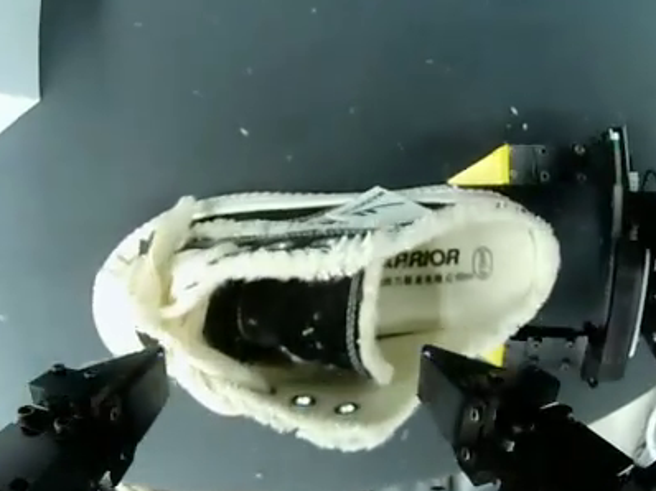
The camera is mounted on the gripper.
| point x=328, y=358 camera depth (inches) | 5 |
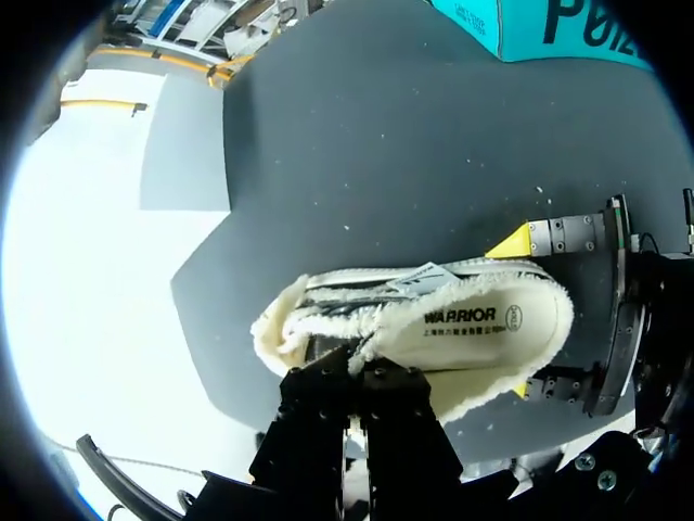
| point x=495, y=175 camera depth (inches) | 5 |
